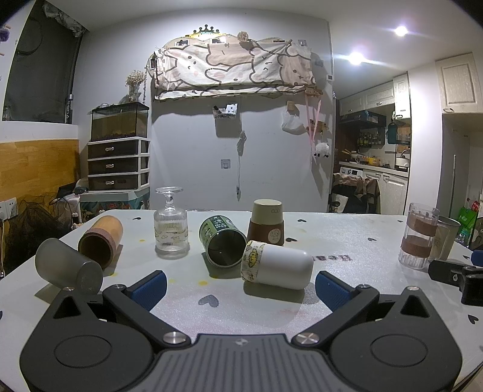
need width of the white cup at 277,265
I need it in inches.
About 2 in across.
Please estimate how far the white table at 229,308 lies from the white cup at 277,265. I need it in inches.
It comes to 3 in.
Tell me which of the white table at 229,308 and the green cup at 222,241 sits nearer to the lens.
The white table is nearer the lens.
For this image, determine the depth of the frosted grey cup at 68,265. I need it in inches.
The frosted grey cup at 68,265 sits about 9 in away.
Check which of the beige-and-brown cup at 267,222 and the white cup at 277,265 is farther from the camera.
The beige-and-brown cup, by depth.
